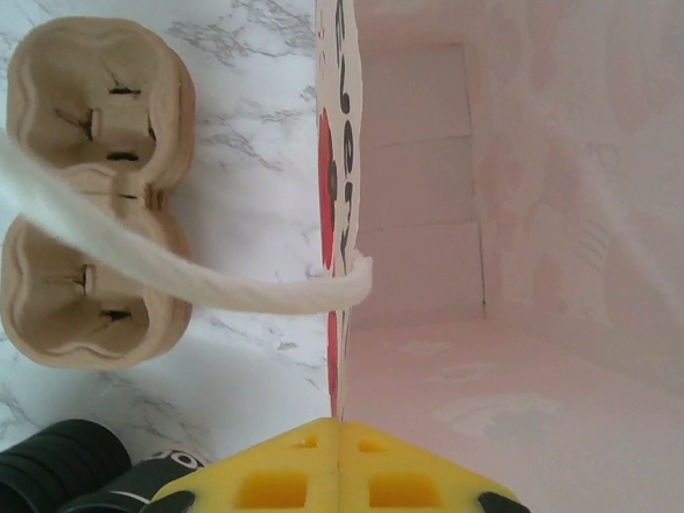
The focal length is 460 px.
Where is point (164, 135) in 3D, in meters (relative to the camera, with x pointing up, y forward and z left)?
(0.073, 0.277, 0.107)

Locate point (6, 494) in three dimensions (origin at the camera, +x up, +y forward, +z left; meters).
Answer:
(-0.139, 0.260, 0.196)

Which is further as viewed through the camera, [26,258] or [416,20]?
[416,20]

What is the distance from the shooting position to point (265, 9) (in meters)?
0.35

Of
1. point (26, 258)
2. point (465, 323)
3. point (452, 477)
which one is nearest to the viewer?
point (452, 477)

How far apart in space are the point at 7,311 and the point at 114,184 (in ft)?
0.33

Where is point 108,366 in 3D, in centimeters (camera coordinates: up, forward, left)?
(-6.6, 27.2, 14.1)

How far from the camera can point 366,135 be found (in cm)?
35.1

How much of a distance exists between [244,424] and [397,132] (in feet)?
0.83

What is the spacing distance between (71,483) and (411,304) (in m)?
0.26

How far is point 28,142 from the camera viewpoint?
0.920ft

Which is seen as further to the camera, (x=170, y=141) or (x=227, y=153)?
(x=227, y=153)

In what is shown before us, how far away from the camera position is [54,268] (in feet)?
0.97

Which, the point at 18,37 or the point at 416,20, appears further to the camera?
the point at 18,37

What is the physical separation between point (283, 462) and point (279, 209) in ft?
0.95

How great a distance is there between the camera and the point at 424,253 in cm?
34.7

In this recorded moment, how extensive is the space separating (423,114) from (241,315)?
0.21 meters

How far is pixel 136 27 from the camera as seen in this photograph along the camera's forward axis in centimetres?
27.8

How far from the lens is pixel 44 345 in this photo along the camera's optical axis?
27.7 centimetres

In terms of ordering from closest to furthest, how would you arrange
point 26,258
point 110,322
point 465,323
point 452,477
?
point 452,477 < point 26,258 < point 110,322 < point 465,323

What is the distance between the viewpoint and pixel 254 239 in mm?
351

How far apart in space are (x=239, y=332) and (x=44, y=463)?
14.8cm

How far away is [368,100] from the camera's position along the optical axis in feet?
1.15
